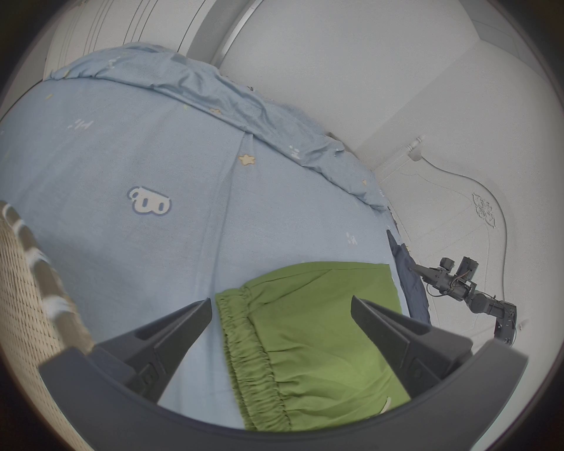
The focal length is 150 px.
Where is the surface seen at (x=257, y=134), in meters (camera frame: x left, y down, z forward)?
(0.060, -0.228, 0.342)

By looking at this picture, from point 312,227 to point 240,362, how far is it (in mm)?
236

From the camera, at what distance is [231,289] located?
137mm

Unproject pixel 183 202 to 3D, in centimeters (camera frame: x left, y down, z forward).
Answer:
(11.5, -2.8, 15.8)

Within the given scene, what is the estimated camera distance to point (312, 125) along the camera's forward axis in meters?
0.532

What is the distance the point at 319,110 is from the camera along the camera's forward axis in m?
1.145

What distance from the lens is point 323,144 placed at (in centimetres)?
48.6

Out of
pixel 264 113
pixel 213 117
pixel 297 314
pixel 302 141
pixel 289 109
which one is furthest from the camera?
pixel 289 109

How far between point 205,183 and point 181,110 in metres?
0.224

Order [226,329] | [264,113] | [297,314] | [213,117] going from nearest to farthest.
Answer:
[226,329] < [297,314] < [213,117] < [264,113]

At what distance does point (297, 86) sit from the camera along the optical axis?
972 mm

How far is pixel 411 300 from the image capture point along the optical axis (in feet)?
1.417

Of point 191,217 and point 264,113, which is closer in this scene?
point 191,217

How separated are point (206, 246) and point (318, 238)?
19.5 centimetres

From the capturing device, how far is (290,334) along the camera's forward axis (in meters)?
0.130

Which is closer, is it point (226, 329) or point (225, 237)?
point (226, 329)

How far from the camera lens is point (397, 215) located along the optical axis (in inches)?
35.98

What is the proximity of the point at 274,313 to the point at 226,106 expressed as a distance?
0.441 m

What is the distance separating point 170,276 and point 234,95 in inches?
16.86

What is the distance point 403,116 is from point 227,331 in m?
1.881

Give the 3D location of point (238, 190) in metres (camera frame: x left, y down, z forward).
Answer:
(0.064, -0.054, 0.221)

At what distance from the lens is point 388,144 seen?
3.712ft
